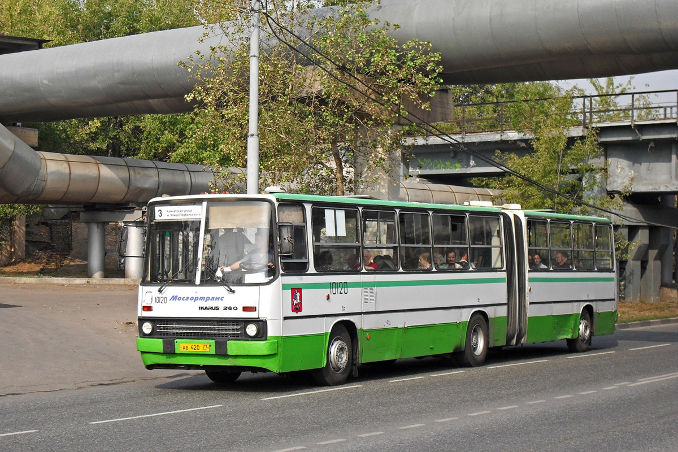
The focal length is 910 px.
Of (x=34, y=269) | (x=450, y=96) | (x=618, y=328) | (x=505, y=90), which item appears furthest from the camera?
(x=505, y=90)

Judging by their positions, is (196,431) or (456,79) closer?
(196,431)

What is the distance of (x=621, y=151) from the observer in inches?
1373

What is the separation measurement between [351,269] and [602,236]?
10134mm

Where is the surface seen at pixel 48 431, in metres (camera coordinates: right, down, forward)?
(-3.00, 2.12, 9.39)

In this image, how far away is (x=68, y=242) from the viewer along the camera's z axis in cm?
4641

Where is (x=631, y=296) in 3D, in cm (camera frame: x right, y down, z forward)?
(1303, 316, 4050)

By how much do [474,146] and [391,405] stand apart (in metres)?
28.8

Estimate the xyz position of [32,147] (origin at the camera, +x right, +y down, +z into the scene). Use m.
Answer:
(-12.70, -3.26, 37.66)

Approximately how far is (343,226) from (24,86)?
16.5 m

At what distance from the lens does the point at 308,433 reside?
9234mm

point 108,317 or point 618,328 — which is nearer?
point 108,317

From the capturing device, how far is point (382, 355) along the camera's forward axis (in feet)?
48.1

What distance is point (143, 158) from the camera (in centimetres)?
4347

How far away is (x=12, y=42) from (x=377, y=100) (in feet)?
57.8

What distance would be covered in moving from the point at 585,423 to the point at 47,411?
6328 mm

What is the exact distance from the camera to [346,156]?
2445 centimetres

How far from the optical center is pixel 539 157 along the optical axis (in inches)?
1277

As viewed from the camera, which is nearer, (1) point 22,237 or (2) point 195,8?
(2) point 195,8

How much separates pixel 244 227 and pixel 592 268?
11.3 m

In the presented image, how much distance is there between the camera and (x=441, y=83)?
21719mm

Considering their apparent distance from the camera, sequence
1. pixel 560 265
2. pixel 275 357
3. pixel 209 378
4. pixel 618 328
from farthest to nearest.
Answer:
1. pixel 618 328
2. pixel 560 265
3. pixel 209 378
4. pixel 275 357

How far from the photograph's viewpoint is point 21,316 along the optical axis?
20.3m
